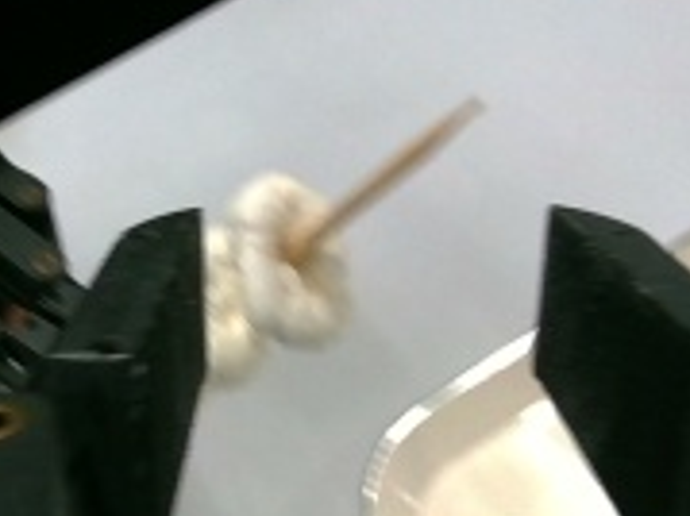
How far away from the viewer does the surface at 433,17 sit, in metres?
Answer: 0.386
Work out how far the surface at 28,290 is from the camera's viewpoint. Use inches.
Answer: 7.7
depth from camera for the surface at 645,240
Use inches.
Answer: 3.6
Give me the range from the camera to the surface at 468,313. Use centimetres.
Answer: 25.9
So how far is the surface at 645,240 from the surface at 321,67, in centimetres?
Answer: 31.3
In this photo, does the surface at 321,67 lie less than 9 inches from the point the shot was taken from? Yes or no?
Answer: No
